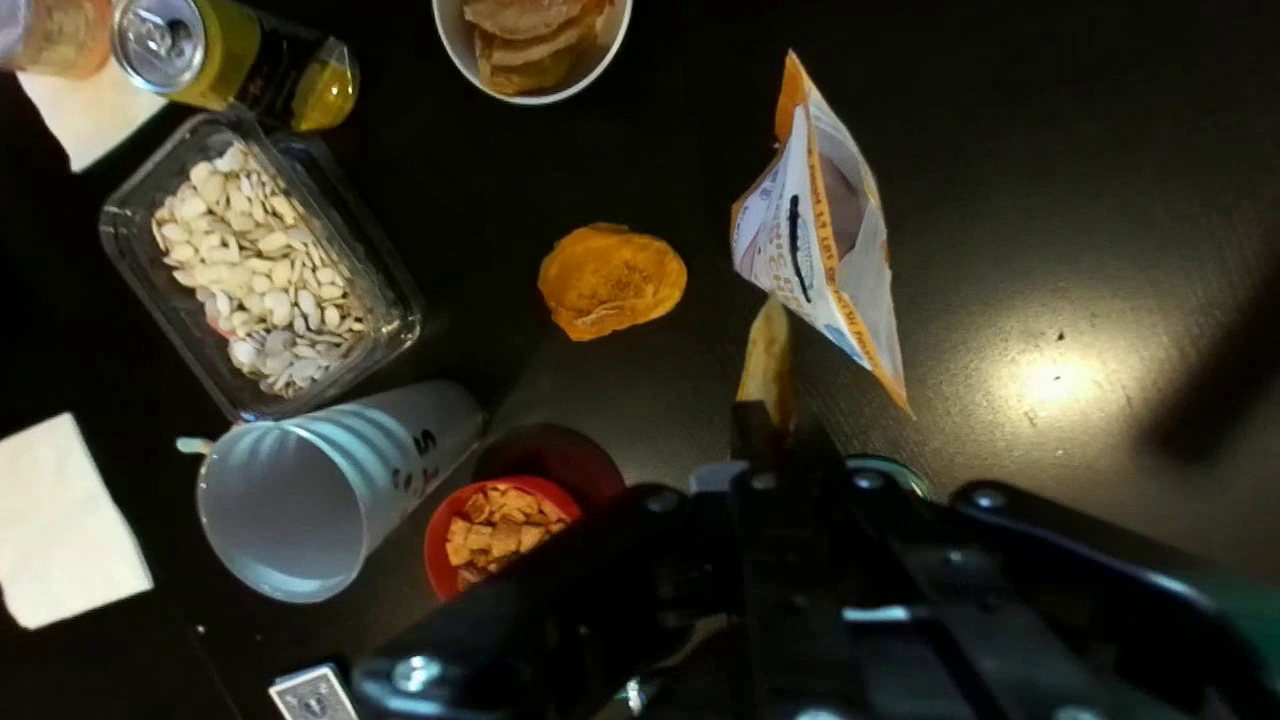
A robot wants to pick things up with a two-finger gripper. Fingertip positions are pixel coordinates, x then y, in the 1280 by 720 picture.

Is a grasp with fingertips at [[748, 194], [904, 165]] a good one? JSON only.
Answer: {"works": true}

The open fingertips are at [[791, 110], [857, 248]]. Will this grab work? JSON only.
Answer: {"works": false, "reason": "too_narrow"}

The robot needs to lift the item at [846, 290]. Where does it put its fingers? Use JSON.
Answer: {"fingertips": [[757, 252], [913, 223]]}

